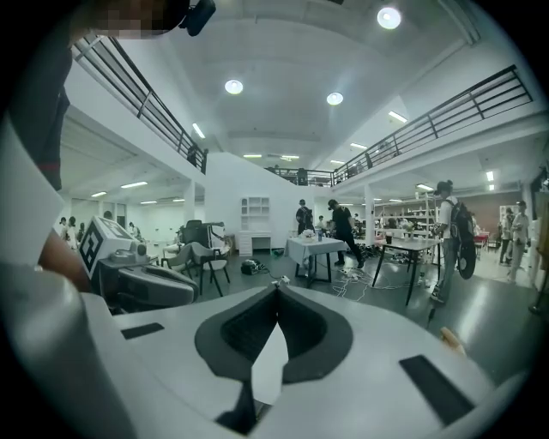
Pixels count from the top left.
Operator: camera to the surface at x=311, y=252 distance pls
A rough figure will do. Write numbers in words.
Robot: one hundred eighty-four centimetres
Operator: How much distance separates the camera from the surface at x=271, y=191? A rough figure will do. Write numbers in words.
Robot: four hundred eighty-four centimetres
Operator: Report the depth value at the surface at x=277, y=188. A rough figure will do. Write numbers in words.
Robot: four hundred ninety-one centimetres
Operator: Quick one: the surface at x=277, y=261 or the surface at x=334, y=118, which is farther out from the camera?
Robot: the surface at x=334, y=118
